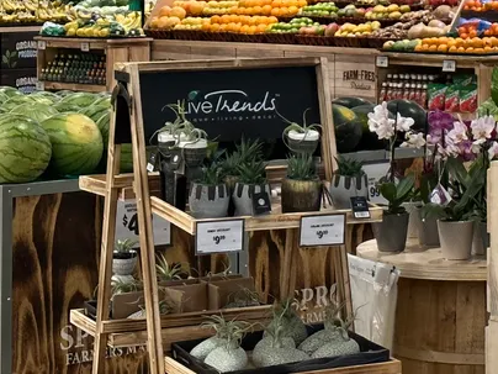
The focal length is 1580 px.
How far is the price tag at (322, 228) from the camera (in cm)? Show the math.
Edge pixels: (299, 230), (345, 230)
Actual size ~ 12.0 cm
Size in pixels = 345 - 299 = 46 px
Distance = focal length * actual size / size in pixels = 1580 * 12.0 / 46 = 412.2 cm
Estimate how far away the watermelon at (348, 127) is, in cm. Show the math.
Edge pixels: (336, 102), (343, 153)
Actual size ~ 16.8 cm
Size in pixels = sqrt((343 - 336)**2 + (153 - 102)**2) = 51 px
Distance = focal length * actual size / size in pixels = 1580 * 16.8 / 51 = 520.5 cm
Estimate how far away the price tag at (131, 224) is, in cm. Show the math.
Edge pixels: (115, 225), (171, 225)
Actual size ~ 16.9 cm
Size in pixels = 171 - 115 = 56 px
Distance = focal length * actual size / size in pixels = 1580 * 16.9 / 56 = 476.8 cm
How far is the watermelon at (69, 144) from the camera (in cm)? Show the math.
Edge pixels: (73, 112), (73, 176)
Actual size ~ 20.0 cm
Size in pixels = 176 - 112 = 64 px
Distance = focal length * actual size / size in pixels = 1580 * 20.0 / 64 = 493.8 cm
